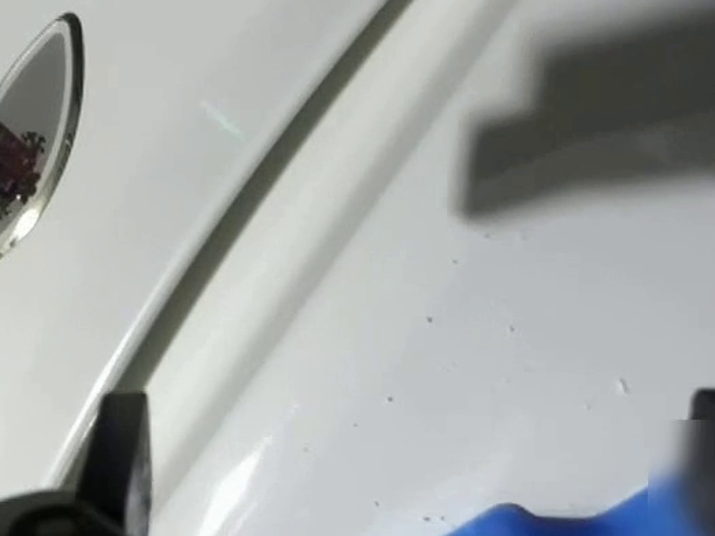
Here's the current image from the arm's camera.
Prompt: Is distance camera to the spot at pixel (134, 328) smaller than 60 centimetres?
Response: yes

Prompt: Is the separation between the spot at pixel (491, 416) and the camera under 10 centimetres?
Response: no

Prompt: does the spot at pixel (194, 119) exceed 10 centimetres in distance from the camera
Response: yes

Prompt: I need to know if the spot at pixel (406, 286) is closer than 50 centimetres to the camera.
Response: yes

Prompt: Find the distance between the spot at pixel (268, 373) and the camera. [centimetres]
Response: The picture puts the spot at pixel (268, 373) at a depth of 26.0 centimetres.

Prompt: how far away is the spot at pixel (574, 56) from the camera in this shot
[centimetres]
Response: From the lens, the spot at pixel (574, 56) is about 24.0 centimetres away.

